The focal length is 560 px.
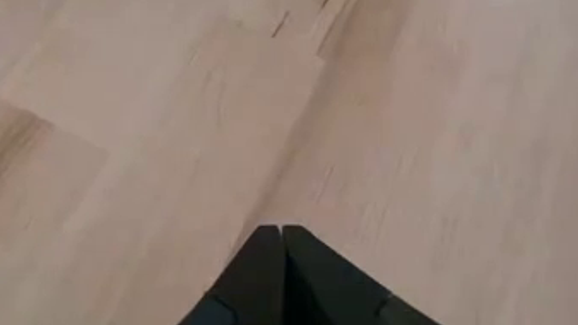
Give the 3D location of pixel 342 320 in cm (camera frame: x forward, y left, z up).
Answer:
(7.0, -0.6, -2.0)

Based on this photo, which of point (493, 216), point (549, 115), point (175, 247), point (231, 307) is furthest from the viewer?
point (549, 115)

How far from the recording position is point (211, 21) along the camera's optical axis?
0.198 metres

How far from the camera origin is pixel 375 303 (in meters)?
0.074

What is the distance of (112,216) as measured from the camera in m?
0.161

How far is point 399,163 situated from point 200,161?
0.213ft

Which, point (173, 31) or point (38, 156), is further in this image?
point (173, 31)

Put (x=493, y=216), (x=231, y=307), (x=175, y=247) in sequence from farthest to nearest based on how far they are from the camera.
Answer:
(x=493, y=216)
(x=175, y=247)
(x=231, y=307)

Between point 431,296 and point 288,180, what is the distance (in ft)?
0.180

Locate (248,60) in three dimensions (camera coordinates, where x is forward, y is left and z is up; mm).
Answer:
(193, 14, 36)

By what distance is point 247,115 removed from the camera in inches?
7.24

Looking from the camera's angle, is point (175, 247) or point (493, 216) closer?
point (175, 247)

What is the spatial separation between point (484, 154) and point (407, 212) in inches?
1.44

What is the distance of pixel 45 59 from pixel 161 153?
5.3 centimetres

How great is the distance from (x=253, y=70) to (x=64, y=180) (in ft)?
0.240

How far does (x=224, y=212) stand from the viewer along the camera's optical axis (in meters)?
0.168

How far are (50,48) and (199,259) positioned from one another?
0.090 meters

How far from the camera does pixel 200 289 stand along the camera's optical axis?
15.7cm

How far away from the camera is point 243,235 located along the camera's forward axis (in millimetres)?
166

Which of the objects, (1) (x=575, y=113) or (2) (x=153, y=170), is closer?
(2) (x=153, y=170)

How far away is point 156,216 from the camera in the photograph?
0.164m

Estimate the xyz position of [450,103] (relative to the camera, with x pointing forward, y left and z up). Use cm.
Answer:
(20.0, -5.6, 2.1)

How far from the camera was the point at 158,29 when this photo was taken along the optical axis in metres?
0.193
